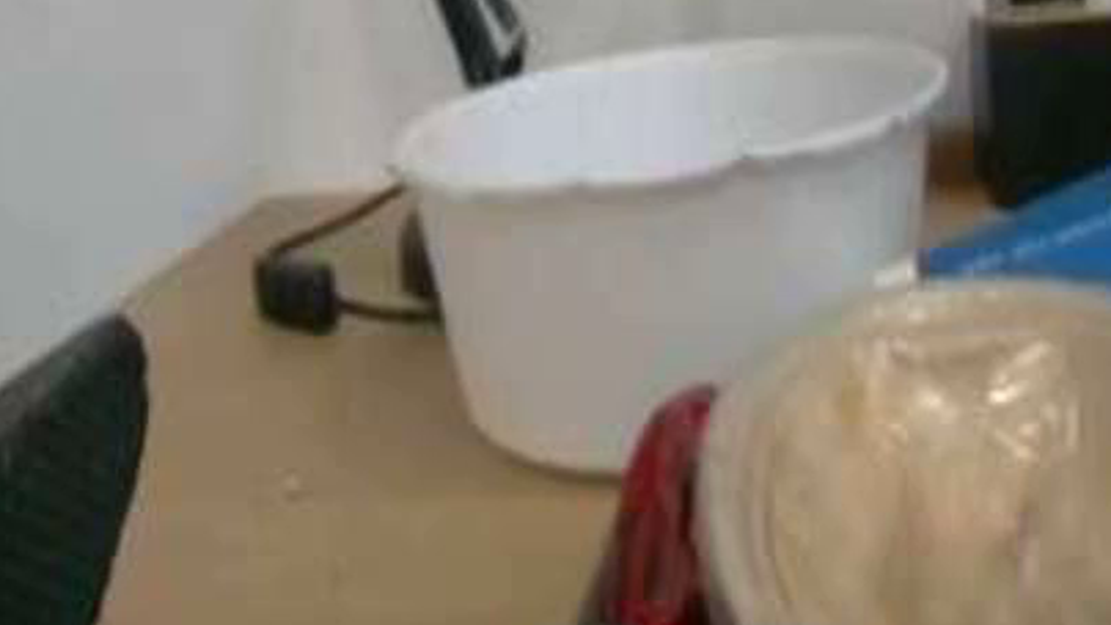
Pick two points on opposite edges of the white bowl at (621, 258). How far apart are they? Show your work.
Physical size ≈ 18.0 cm
Opposite edges: (441, 310), (923, 172)
Size in the image = sqrt((923 - 441)^2 + (310 - 172)^2) = 501 px
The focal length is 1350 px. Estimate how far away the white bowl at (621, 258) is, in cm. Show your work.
Depth = focal length * physical size / size in the image = 1350 * 18.0 / 501 = 48.5 cm
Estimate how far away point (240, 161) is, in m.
0.940
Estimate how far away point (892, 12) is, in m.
0.779
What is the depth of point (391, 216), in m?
0.832
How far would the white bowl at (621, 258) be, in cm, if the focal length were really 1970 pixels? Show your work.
Depth = focal length * physical size / size in the image = 1970 * 18.0 / 501 = 70.8 cm
